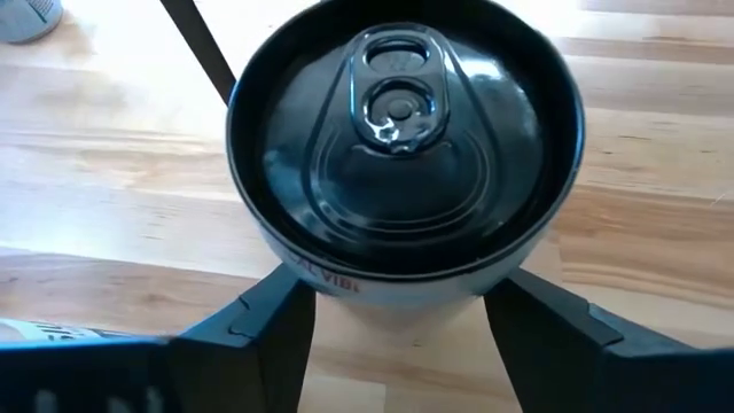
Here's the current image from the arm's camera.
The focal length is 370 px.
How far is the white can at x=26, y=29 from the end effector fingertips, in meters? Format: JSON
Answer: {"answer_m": 0.351}
